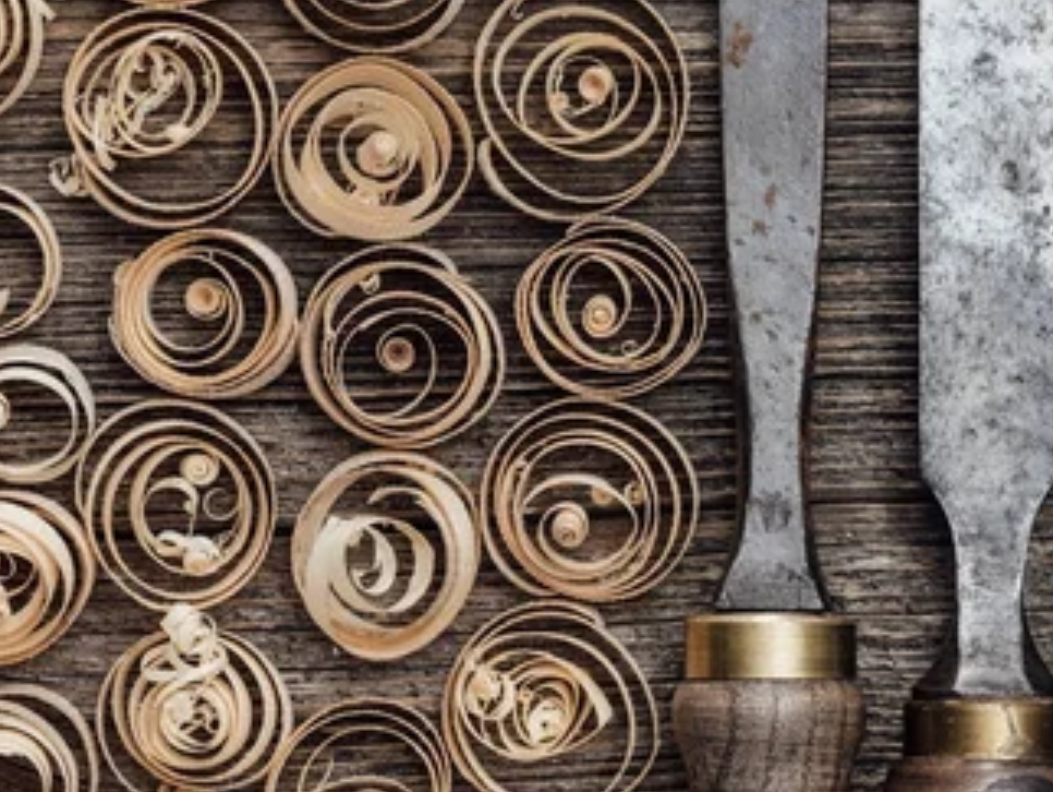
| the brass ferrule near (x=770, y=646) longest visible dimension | 2.3 centimetres. |
